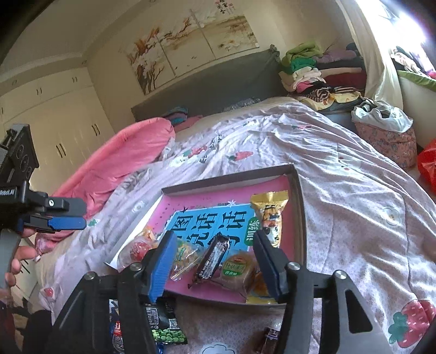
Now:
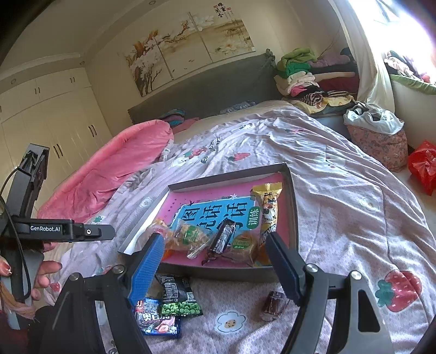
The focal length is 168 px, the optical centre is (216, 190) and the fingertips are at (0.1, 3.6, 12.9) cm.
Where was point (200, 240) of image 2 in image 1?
[187, 258]
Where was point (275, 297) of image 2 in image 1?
[271, 336]
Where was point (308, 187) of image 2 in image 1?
[319, 193]
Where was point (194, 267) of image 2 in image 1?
[176, 293]
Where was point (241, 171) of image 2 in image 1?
[241, 173]
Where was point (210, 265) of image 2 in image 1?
[196, 290]
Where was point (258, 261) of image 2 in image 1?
[253, 292]
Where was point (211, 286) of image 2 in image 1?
[197, 312]
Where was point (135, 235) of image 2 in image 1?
[123, 245]
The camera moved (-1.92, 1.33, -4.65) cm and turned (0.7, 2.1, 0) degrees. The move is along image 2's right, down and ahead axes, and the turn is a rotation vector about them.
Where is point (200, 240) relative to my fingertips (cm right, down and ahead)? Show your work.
In image 1: (187, 258)
Lens distortion: too large to triangulate
Depth ~ 23.0 cm
Right of the camera ~ -2.2 cm
Down from the camera ~ 7.1 cm
From the fingertips = (right, down, depth) - fingertips = (-2.2, 7.1, 23.0) - (0.1, 3.6, 12.9) = (-2.3, 3.5, 10.1) cm
Is that point where the fingertips would close? no
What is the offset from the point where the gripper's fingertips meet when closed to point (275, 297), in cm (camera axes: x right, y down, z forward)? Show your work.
In image 1: (271, 336)
Lens distortion: too large to triangulate
Depth ~ 14.5 cm
Right of the camera ~ 6.4 cm
Down from the camera ~ 11.5 cm
From the fingertips = (right, down, depth) - fingertips = (6.4, 11.5, 14.5) - (0.1, 3.6, 12.9) = (6.3, 7.9, 1.6) cm
Is that point where the fingertips would close? no
